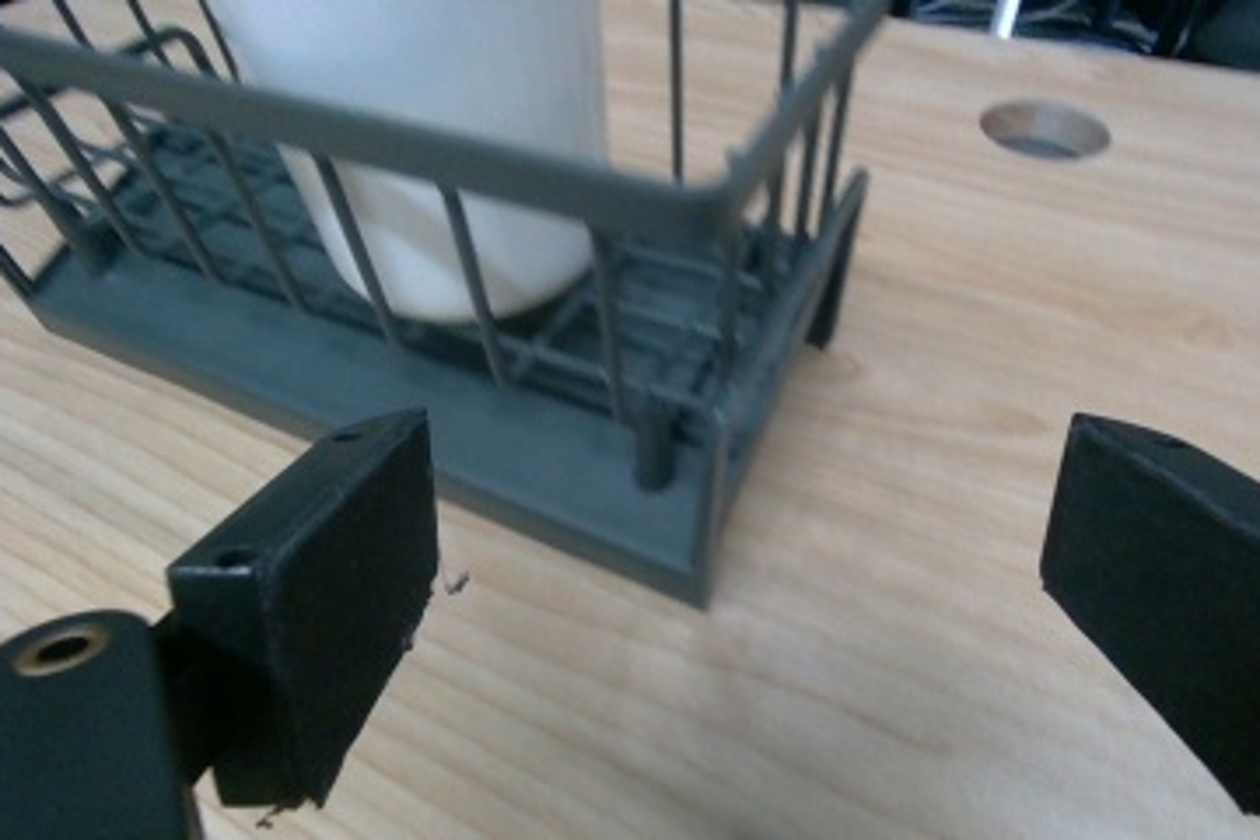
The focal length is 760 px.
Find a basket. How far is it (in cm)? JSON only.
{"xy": [589, 411], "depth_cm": 18.0}
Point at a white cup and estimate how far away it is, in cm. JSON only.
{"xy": [481, 68], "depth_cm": 12.8}
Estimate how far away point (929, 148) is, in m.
0.30
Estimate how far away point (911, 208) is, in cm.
27.0
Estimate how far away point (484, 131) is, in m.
0.14
